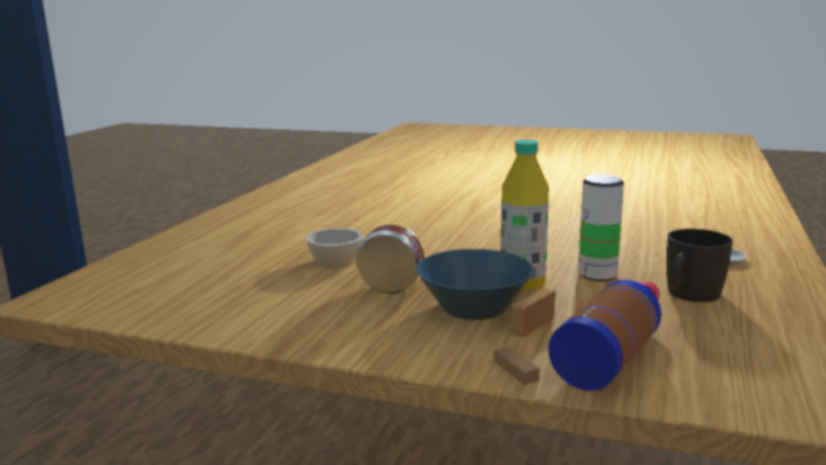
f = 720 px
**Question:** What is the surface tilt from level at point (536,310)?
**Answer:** 89 degrees

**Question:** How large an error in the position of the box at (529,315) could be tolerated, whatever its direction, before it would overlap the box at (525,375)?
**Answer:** 5.0 cm

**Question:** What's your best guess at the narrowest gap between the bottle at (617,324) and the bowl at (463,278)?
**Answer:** 8.2 cm

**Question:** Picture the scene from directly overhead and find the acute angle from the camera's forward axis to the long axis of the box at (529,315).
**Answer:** 42 degrees

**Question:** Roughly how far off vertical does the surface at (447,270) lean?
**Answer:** 32 degrees

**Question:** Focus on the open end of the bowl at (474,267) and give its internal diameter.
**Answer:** 13.5 cm

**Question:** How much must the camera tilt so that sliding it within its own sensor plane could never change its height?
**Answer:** 72 degrees

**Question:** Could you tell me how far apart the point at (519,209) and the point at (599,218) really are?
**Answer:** 11.0 cm

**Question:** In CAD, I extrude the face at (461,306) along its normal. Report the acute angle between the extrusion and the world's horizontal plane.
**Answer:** 33 degrees

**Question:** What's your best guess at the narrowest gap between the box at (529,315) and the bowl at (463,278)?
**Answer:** 1.5 cm

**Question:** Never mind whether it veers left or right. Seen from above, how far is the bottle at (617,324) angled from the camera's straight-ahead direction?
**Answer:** 36 degrees

